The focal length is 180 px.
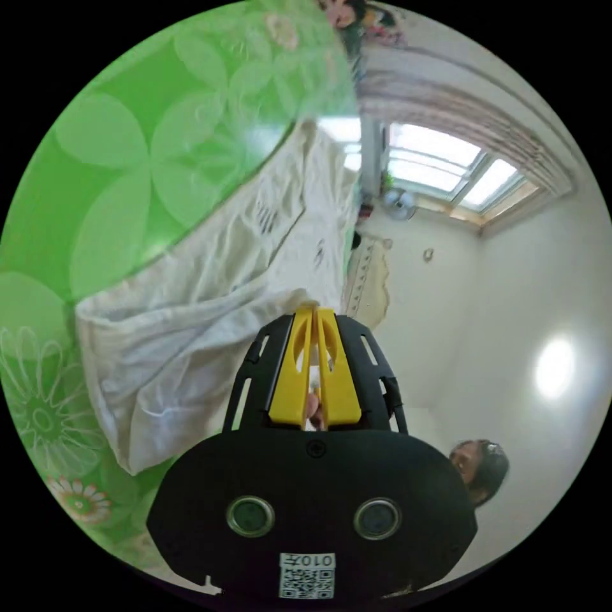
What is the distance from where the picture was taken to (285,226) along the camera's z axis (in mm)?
161

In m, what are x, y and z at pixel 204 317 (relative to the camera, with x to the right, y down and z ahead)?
(-0.063, 0.003, 0.098)

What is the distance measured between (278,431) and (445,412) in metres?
3.233

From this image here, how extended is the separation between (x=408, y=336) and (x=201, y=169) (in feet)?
8.839

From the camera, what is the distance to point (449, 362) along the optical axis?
2186mm

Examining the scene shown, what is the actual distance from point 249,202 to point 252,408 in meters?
0.122

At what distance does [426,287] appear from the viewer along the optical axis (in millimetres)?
2187

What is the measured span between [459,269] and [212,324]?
302.9cm

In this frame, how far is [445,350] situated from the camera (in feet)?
7.190

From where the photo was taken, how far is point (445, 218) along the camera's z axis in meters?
1.971

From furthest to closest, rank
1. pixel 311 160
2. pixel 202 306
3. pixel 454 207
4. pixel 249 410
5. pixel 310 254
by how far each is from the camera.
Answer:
pixel 454 207 → pixel 310 254 → pixel 311 160 → pixel 202 306 → pixel 249 410

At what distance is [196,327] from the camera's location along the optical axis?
0.093 m

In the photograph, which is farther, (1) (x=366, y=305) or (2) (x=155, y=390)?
(1) (x=366, y=305)

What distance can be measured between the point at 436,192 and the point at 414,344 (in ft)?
7.152

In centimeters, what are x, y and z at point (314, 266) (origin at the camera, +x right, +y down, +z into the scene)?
(1.0, -7.5, 28.4)

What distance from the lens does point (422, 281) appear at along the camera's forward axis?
2193 millimetres

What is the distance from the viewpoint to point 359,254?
2.277 m

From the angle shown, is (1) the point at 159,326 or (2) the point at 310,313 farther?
(2) the point at 310,313

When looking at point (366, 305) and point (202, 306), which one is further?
point (366, 305)

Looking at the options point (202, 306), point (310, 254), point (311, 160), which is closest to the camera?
point (202, 306)

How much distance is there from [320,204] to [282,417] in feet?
0.851

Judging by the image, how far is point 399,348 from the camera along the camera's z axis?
233.2cm

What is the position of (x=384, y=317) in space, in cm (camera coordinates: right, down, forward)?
(102.7, 6.2, 230.9)
